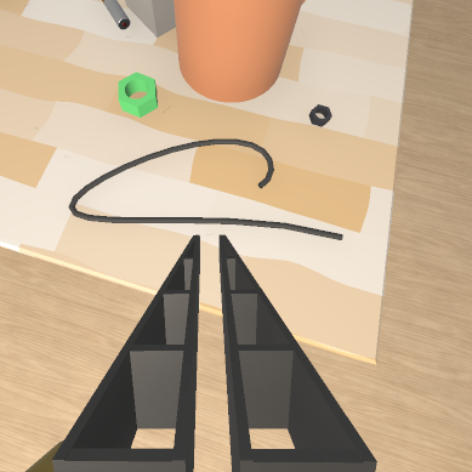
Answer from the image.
tool tip to the nut at column 323, row 112 along axis: 12.8 cm
tip-to-spot at column 171, row 91 offset: left: 2.8 cm; up: 5.6 cm; forward: 14.0 cm
range to the battery at column 113, row 6: 27.0 cm
the nut at column 136, row 86 offset left or right of the jaws: left: 5.3 cm
claw alignment to the battery at column 113, row 6: left: 7.6 cm; up: 12.0 cm
the mug at column 242, row 17 height off gripper centerline, wrist view: up: 9.5 cm
lateral and vertical fingertip move to the spot at column 365, row 322: right: 9.0 cm; down: 6.9 cm
